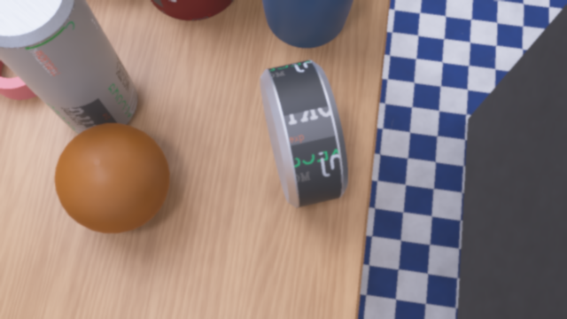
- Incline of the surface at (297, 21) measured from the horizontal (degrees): 87
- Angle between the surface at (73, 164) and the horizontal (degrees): 25
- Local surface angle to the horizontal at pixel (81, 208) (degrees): 51
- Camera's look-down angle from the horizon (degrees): 73
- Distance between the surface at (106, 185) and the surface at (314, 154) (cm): 11.5
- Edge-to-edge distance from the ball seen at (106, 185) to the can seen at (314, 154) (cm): 6.6
